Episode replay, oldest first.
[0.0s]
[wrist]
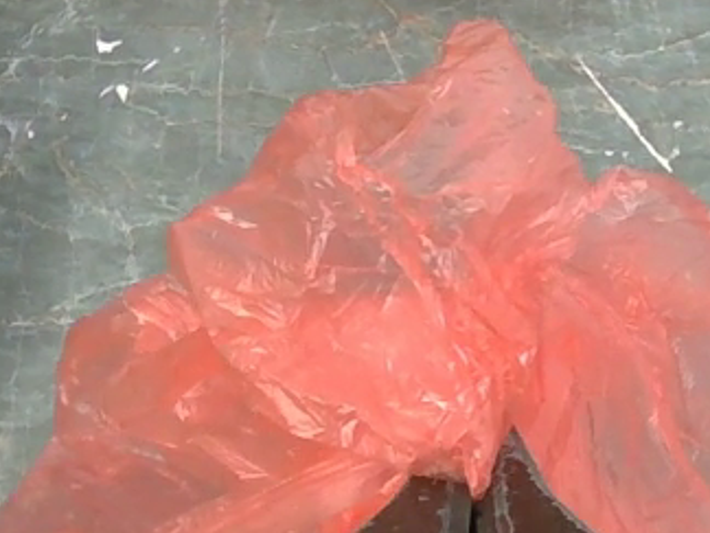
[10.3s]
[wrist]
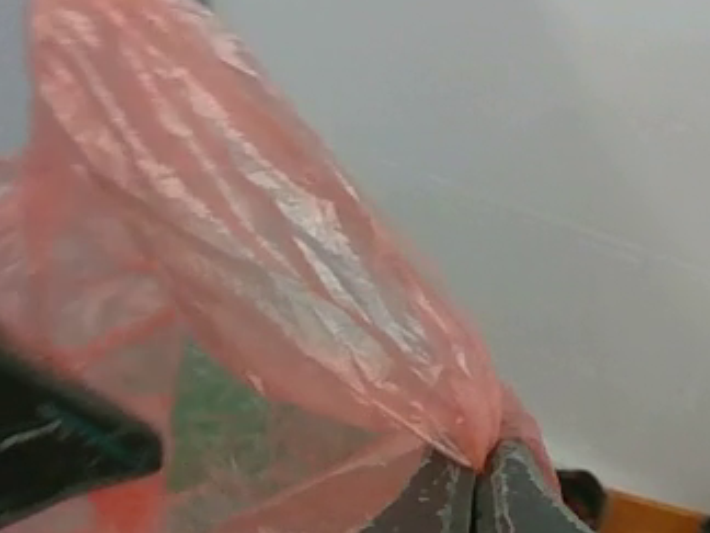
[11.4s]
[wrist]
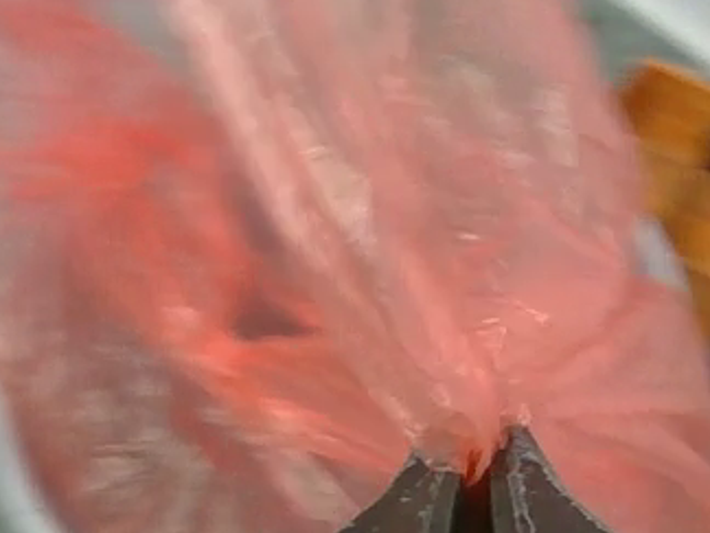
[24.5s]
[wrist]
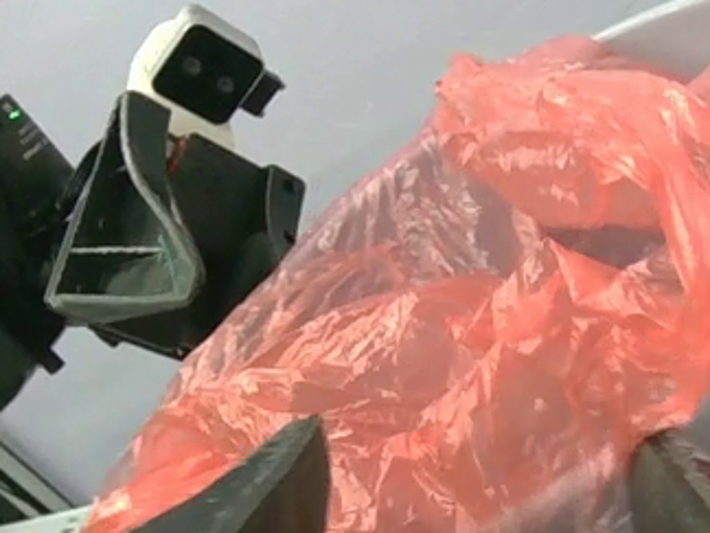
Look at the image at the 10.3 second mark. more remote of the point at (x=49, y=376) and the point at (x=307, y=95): point at (x=307, y=95)
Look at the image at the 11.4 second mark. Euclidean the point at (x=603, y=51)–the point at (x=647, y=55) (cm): 4
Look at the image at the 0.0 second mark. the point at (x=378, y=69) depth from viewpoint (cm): 43
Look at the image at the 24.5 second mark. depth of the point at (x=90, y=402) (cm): 91
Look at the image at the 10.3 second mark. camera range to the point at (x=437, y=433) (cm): 13
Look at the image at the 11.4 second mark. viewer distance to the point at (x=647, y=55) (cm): 82
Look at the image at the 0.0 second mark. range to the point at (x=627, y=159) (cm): 40
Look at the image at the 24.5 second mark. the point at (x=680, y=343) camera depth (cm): 15
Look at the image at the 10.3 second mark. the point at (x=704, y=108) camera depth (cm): 66
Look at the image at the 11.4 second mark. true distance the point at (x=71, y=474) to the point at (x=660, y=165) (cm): 52
